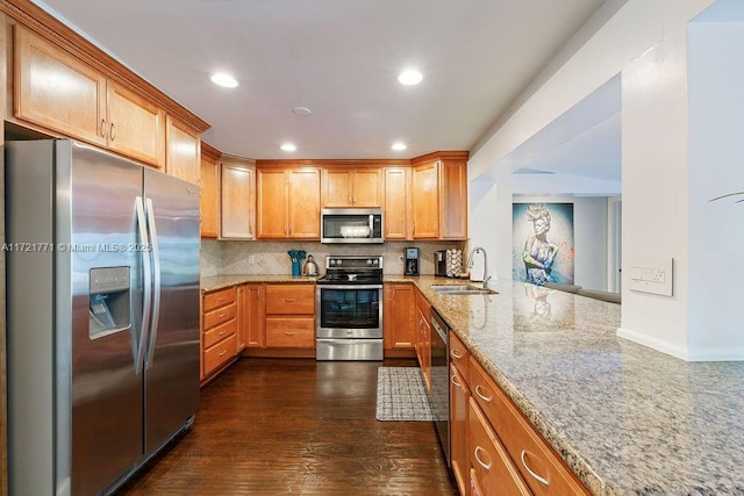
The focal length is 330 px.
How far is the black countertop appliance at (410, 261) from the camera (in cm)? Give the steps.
Opposite edges: (411, 246), (411, 276)
Real size ≈ 36.3 cm
Apparent size = 276 - 246 = 30 px
Distance = focal length · real size / apparent size = 330 · 36.3 / 30 = 399.3 cm
